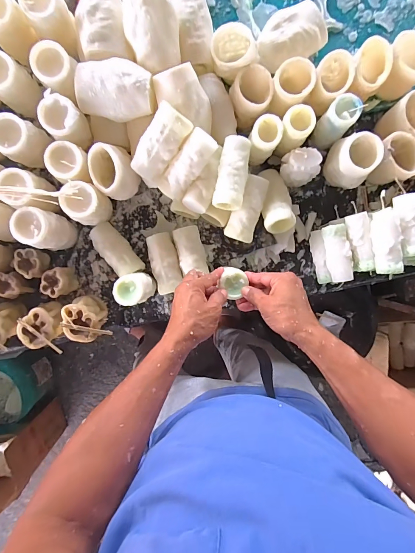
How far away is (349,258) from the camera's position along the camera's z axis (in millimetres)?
539

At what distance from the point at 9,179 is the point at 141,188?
0.217 meters

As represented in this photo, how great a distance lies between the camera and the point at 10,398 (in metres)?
1.064

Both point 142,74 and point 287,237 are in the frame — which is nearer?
point 142,74

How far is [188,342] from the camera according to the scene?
419 millimetres

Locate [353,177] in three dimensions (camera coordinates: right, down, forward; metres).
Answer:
(0.246, -0.166, 0.512)

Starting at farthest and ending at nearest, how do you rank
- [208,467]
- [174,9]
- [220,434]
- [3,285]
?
[3,285]
[174,9]
[220,434]
[208,467]

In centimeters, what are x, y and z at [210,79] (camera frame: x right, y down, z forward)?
(0.5, -33.4, 51.5)

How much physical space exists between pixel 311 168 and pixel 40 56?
45.7 centimetres

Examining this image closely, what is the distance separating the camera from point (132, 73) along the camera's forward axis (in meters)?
0.467

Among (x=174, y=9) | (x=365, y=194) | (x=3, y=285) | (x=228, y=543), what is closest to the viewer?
(x=228, y=543)

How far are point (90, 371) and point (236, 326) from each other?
0.650 metres

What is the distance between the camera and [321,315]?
0.962 m

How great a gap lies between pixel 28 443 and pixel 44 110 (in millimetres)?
1061

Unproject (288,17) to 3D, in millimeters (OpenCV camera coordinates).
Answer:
(136, -438, 514)

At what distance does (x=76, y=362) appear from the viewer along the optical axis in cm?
126.6

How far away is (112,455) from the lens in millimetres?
331

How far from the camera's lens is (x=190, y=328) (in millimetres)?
420

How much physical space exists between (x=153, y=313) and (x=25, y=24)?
20.58 inches

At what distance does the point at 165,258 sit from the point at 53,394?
1.002m

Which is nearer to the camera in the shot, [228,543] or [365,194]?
[228,543]

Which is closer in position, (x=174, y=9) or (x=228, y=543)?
(x=228, y=543)

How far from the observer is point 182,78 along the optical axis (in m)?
0.461
